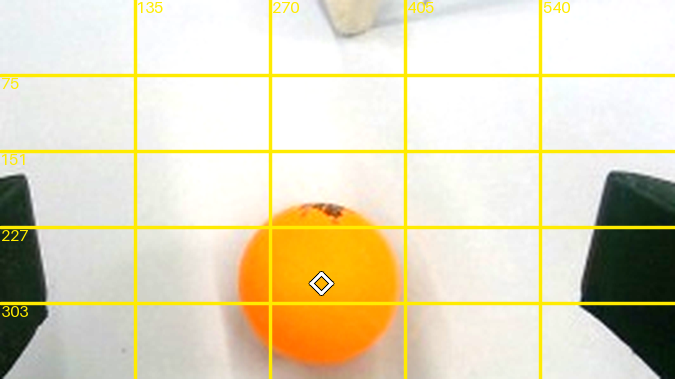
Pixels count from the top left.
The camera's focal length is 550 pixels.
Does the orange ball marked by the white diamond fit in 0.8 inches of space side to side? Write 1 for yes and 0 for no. 0
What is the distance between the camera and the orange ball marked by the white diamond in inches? About 5.0 inches.
